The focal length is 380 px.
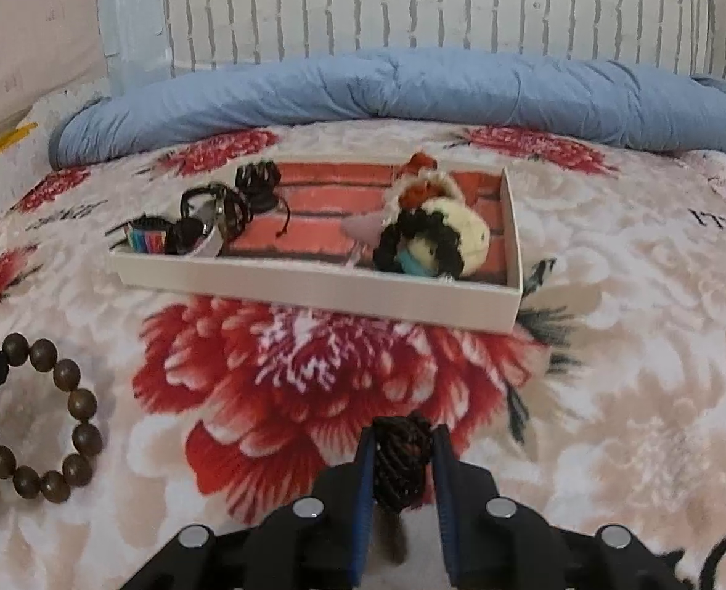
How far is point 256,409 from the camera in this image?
193 millimetres

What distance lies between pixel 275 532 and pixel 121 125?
104.1 centimetres

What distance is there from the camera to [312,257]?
30.5cm

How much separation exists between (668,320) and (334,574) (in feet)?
0.934

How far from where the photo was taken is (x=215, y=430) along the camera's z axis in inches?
7.17

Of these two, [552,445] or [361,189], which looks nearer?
[552,445]

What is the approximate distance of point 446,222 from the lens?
25.0cm

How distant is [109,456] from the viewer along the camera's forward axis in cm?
16.8

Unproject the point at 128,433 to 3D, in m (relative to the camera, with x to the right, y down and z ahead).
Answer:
(-0.140, 0.075, 0.181)

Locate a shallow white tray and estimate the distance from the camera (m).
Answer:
(315,293), 0.242 m

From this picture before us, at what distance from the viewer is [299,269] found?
0.234m

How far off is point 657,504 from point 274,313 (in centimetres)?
25.5

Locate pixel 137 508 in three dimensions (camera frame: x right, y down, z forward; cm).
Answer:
(-11.8, 10.2, 14.4)

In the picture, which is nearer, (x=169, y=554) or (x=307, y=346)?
(x=169, y=554)

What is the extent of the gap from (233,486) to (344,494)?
10.2cm

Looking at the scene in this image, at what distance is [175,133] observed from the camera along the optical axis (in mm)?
752

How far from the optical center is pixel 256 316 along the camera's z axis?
0.251m

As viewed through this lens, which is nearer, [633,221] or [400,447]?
[400,447]

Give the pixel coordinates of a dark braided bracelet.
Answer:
(399, 463)
